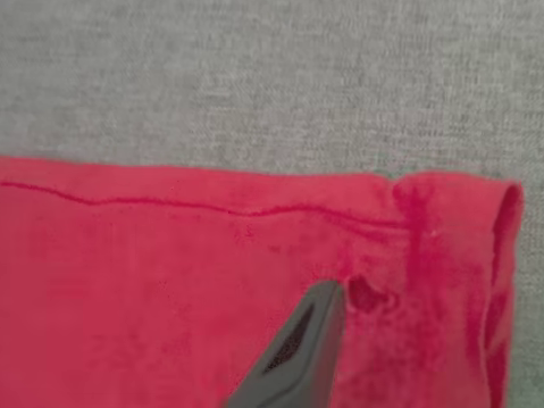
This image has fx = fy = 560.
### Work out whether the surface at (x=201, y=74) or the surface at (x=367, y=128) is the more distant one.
Farther: the surface at (x=201, y=74)

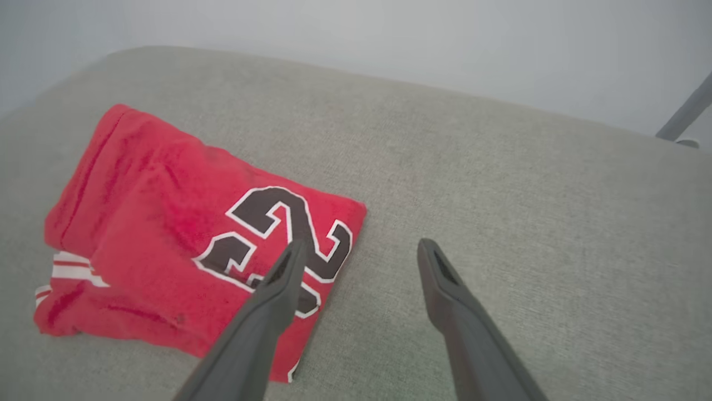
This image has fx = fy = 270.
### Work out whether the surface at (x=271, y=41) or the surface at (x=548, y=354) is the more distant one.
Farther: the surface at (x=271, y=41)

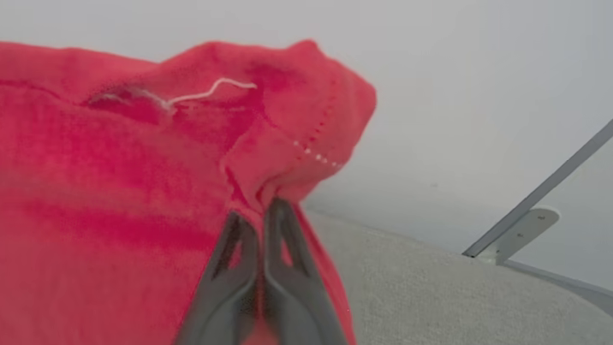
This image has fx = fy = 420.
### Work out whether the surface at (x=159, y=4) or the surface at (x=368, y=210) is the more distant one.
Farther: the surface at (x=368, y=210)

